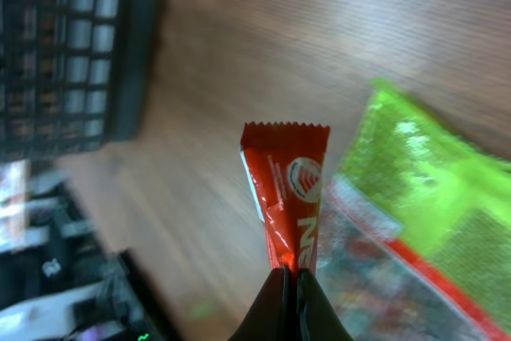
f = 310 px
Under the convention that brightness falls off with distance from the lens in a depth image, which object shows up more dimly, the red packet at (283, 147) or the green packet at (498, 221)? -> the green packet
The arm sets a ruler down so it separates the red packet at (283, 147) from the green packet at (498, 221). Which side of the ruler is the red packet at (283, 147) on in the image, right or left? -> left
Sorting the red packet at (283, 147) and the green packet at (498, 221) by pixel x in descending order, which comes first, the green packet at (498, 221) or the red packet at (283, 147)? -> the green packet
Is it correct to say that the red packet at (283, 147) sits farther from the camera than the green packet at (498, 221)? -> no
